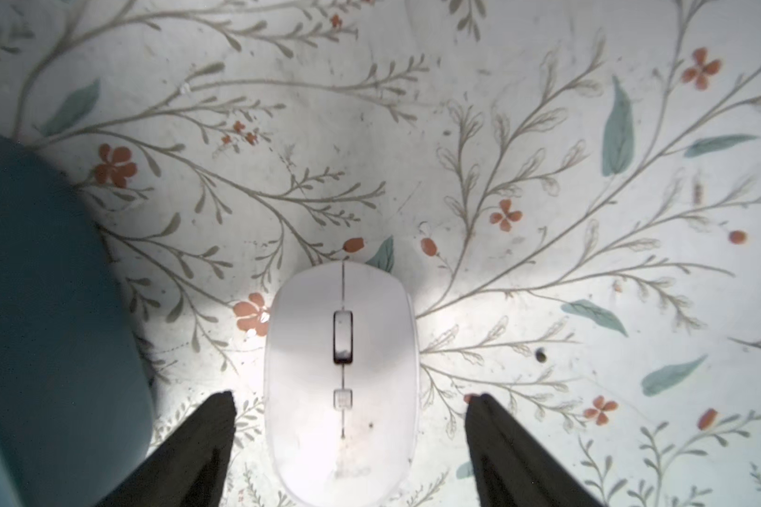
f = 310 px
The gripper's remaining advance to be level with the white mouse located at (x=341, y=344) is 2 centimeters.
